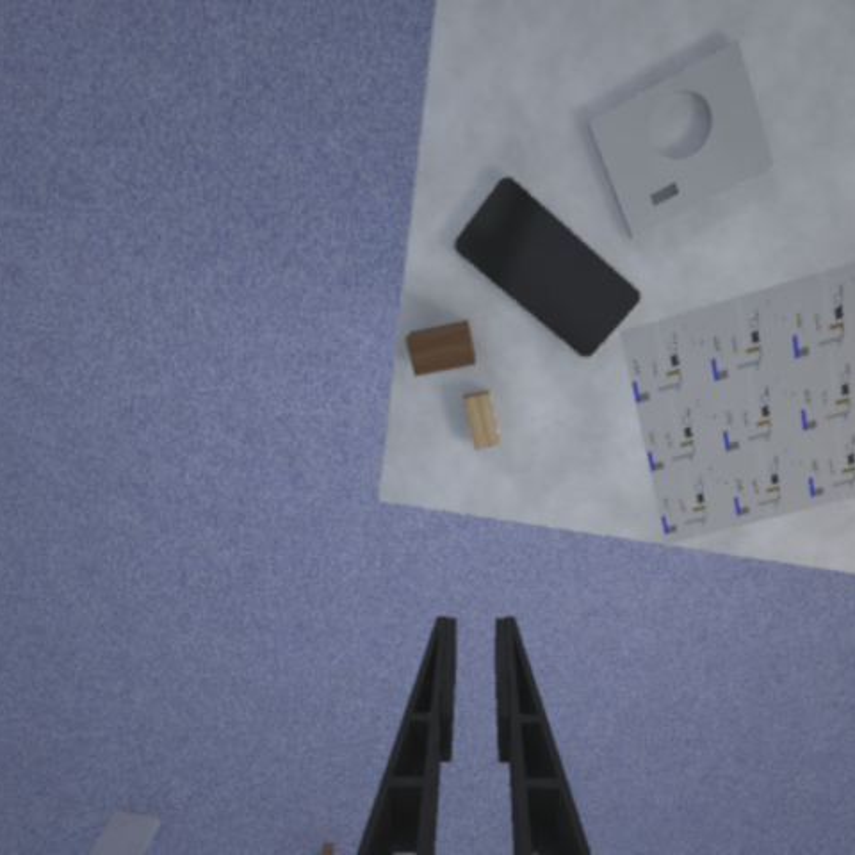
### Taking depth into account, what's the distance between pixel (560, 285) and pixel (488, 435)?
About 135 mm.

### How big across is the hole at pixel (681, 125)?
About 44 mm.

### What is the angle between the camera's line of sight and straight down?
About 20 deg.

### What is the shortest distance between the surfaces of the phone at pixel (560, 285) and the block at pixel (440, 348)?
About 34 mm.

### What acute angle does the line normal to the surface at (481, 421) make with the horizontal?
About 90 deg.

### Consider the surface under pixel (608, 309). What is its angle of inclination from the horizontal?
About 0 deg.

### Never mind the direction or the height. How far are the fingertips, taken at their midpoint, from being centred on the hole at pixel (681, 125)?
About 229 mm.

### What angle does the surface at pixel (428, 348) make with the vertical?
About 90 deg.

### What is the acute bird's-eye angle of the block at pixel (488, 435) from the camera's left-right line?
About 76 deg.

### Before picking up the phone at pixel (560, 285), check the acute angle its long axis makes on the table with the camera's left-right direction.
About 37 deg.

